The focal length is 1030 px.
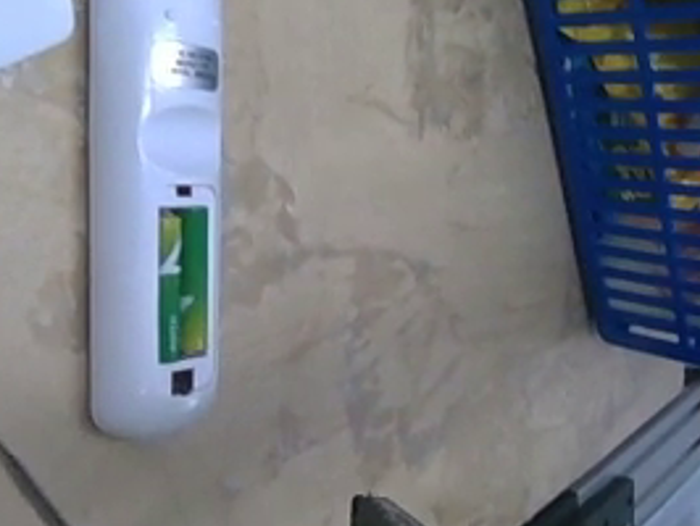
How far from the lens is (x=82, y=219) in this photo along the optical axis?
28.9 cm

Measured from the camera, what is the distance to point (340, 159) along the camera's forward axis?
399 mm

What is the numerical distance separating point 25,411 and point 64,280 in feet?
0.128

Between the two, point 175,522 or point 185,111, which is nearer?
point 185,111

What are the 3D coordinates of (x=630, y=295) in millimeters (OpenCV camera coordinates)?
(152, 19, 595)

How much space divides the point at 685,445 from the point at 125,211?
2.038ft

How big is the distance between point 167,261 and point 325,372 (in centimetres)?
12.5

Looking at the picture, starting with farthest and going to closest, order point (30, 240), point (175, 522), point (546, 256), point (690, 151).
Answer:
point (546, 256), point (690, 151), point (175, 522), point (30, 240)

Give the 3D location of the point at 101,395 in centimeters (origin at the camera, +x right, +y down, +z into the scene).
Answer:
(-7.2, 3.8, 28.8)

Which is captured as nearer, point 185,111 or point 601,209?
point 185,111

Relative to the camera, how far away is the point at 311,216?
15.13 inches

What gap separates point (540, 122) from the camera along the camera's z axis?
21.66 inches

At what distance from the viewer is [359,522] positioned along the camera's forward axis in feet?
0.454

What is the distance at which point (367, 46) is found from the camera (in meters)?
0.408

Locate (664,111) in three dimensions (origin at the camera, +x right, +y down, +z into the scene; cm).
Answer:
(14.4, -6.9, 51.1)

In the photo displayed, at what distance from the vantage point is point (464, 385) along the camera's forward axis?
501mm

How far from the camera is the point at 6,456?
0.883ft

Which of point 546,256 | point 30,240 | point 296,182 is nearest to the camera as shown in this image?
point 30,240

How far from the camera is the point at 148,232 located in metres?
0.286

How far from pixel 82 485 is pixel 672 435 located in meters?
0.574

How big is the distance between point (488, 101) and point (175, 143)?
0.240 m

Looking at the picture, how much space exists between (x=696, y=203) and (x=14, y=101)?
1.227 ft
